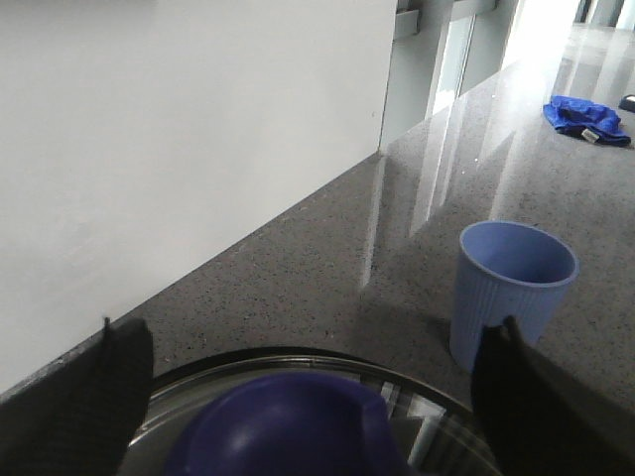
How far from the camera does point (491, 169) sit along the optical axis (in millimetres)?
738

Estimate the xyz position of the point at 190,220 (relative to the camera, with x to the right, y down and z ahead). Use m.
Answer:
(-0.118, 0.004, 0.447)

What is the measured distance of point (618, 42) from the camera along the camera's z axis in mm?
1813

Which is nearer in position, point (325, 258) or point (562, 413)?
point (562, 413)

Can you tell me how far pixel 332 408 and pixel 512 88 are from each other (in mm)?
1133

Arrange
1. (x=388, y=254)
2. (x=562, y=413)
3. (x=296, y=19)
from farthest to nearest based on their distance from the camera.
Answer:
1. (x=388, y=254)
2. (x=296, y=19)
3. (x=562, y=413)

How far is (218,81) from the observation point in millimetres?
415

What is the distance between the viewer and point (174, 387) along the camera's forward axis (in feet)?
0.643

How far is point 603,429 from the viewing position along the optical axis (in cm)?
6.7

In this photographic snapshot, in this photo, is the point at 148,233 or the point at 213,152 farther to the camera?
the point at 213,152

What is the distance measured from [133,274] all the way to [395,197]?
0.351m

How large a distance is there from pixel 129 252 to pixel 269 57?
0.720ft

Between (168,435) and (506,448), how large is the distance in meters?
0.137

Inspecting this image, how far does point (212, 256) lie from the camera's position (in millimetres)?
496

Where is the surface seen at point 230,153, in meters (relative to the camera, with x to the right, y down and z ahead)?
(-0.083, -0.060, 0.462)

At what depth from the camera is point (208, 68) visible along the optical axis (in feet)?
1.315

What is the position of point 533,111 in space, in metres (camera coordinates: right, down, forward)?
(0.438, -0.213, 0.999)

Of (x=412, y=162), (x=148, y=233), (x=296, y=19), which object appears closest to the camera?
(x=148, y=233)

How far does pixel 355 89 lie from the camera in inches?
25.01

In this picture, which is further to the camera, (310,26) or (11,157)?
(310,26)

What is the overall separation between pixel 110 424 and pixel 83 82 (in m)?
0.281

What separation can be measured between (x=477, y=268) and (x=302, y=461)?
21.8cm

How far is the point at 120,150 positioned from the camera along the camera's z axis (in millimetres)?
353
